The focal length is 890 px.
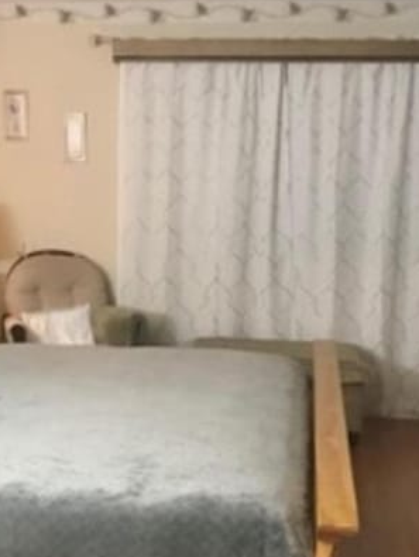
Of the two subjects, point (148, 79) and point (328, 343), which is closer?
point (328, 343)

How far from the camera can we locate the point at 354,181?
523cm

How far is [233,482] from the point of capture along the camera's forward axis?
84.2 inches

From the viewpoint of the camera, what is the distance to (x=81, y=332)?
4.99 metres

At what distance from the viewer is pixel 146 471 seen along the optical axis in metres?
2.21

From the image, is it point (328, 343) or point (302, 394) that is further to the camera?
point (328, 343)

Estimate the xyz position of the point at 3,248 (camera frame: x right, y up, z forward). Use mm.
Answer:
(-1284, 183, 5500)

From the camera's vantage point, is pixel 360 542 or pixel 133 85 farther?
pixel 133 85

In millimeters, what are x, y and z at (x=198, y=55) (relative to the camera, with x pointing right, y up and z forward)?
(-68, 1281, 5183)

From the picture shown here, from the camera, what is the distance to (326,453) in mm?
2335

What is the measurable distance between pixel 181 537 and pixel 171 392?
3.16ft

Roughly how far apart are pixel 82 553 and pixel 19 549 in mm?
155

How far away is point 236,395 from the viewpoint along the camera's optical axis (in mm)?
2947

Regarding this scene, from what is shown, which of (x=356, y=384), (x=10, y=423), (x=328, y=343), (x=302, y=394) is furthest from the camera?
(x=356, y=384)

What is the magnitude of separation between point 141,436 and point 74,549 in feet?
1.56

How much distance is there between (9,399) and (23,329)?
2.04m

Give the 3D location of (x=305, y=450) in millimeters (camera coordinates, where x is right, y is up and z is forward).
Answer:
(277, -499, 2575)

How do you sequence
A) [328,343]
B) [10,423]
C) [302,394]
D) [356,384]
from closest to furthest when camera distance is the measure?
[10,423], [302,394], [328,343], [356,384]

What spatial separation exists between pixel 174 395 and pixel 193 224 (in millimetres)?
2501

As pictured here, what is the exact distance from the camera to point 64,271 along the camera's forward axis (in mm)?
5285

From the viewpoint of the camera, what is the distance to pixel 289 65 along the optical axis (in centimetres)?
519

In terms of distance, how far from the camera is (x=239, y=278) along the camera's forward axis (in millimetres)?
5316

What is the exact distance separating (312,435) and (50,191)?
3074 mm
